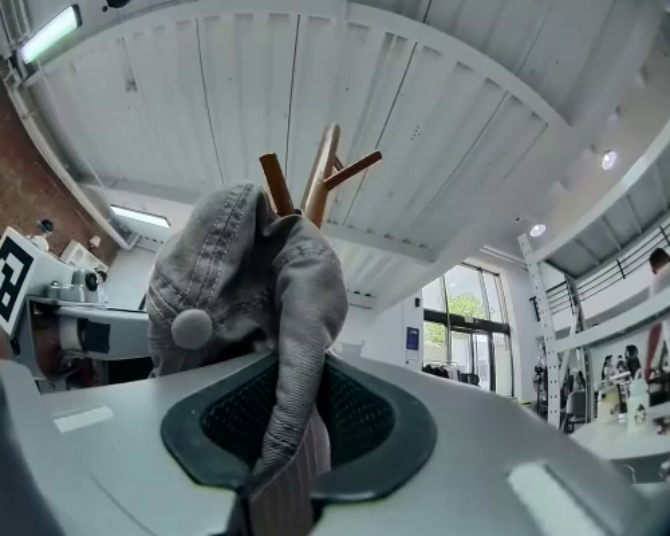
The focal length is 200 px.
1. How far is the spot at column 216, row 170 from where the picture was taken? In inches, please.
70.8 in.
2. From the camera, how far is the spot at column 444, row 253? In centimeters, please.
231.9 cm.
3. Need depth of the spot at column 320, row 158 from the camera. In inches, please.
11.3 in.
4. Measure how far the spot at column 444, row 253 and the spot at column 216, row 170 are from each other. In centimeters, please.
276.3 cm.
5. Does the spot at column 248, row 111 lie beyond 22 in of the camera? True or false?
True.
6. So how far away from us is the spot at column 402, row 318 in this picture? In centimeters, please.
424.4 cm.
